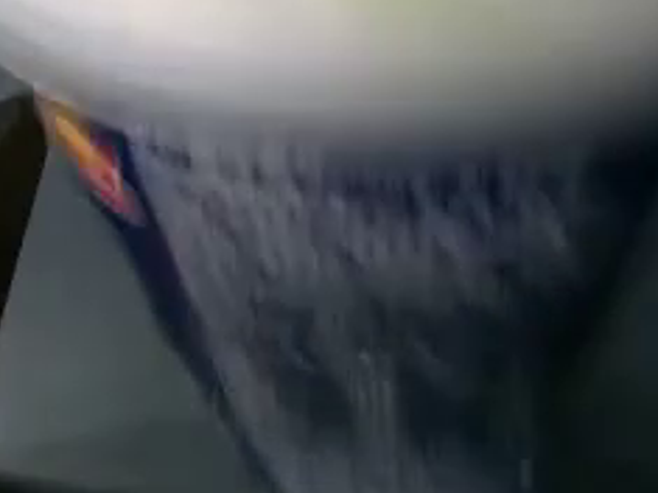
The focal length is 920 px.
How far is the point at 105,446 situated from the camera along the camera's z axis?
0.791 ft

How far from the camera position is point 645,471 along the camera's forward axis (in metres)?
0.232

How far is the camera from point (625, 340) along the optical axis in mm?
247

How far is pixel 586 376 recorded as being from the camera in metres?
0.243

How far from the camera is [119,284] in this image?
26.2cm

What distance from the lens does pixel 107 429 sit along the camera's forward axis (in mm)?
243

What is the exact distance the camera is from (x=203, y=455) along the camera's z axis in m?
0.239

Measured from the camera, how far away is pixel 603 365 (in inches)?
9.60
